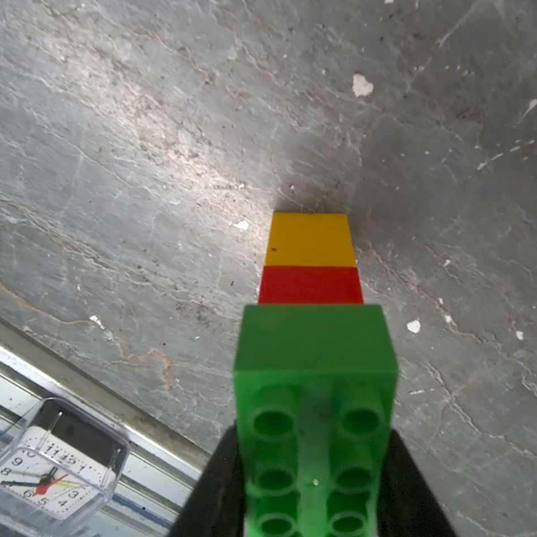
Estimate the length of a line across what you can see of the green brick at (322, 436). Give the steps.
Physical size ≈ 3.1 cm
Edges: (238, 436), (388, 436)
Size in the image = 388 − 238 = 150 px
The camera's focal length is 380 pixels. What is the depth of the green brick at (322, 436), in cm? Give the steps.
Distance from the camera = focal length × physical size ÷ size in the image = 380 × 3.1 ÷ 150 = 7.9 cm
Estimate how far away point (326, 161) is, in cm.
15.2
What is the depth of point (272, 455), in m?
0.077
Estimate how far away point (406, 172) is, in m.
0.154
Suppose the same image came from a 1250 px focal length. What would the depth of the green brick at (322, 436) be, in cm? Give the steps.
Distance from the camera = focal length × physical size ÷ size in the image = 1250 × 3.1 ÷ 150 = 25.8 cm
